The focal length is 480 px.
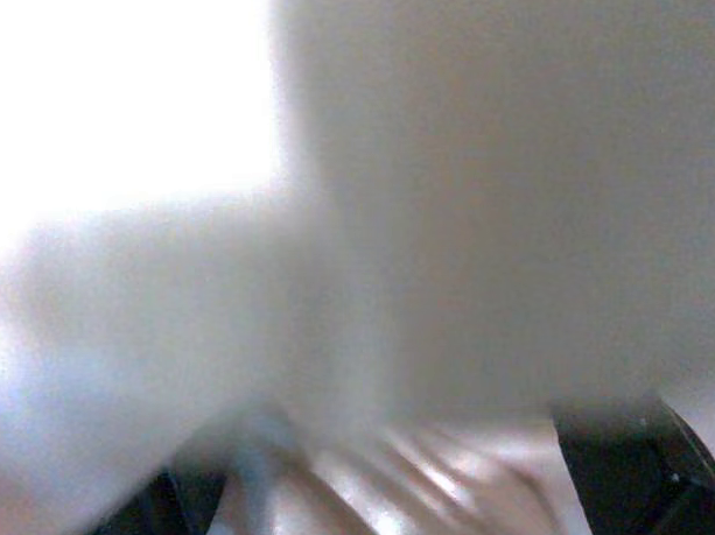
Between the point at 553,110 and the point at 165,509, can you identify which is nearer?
the point at 165,509

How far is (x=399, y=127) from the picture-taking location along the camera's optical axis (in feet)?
0.306

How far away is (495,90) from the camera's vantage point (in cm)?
9.3

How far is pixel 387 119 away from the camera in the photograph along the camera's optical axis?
3.65 inches

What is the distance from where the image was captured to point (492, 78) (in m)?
0.092

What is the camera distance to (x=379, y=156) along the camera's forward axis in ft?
0.308

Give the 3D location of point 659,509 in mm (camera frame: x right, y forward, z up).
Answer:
(44, 68, -36)

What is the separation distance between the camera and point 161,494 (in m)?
0.072

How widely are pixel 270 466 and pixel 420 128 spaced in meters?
0.073

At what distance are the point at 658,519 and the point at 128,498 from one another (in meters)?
0.080

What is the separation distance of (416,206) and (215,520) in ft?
0.240

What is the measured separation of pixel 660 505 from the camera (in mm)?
68

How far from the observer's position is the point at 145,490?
0.241ft

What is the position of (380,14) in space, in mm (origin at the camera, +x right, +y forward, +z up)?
(4, 89, 48)

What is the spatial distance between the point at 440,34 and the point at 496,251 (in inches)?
1.71

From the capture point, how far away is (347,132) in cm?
9.2

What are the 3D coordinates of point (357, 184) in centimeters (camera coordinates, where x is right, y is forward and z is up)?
(0.0, 9.4, 1.7)

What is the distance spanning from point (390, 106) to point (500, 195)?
29 mm

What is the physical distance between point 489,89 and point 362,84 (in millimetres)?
25
